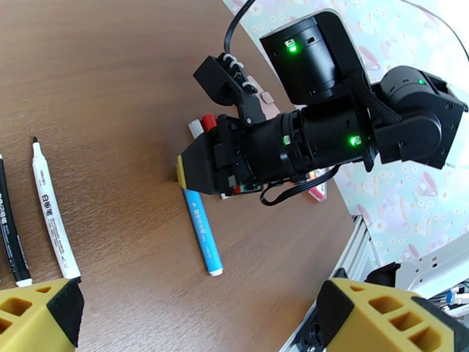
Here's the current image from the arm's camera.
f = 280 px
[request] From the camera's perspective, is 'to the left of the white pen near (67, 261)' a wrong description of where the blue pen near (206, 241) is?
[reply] yes
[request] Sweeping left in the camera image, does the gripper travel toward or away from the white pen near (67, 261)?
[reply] toward
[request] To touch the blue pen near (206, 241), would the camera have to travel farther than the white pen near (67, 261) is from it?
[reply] yes
